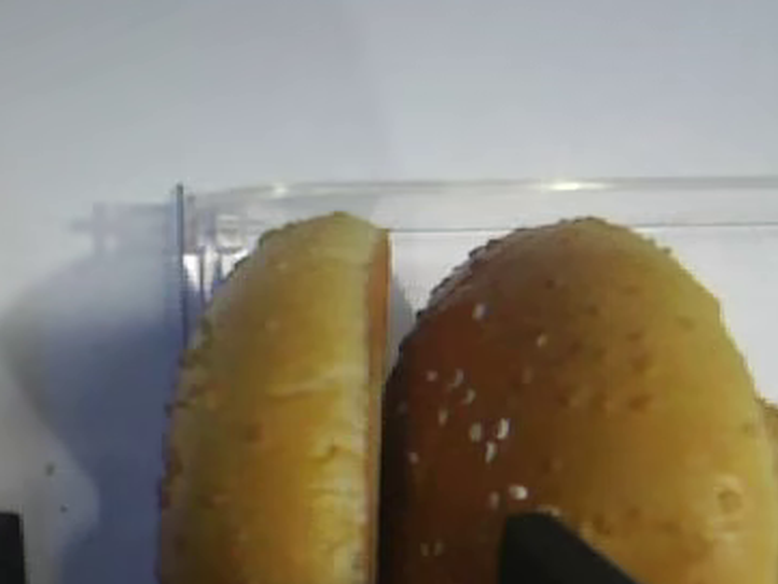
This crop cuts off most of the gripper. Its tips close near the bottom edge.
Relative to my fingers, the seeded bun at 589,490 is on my right.
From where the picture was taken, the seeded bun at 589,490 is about 5 in away.
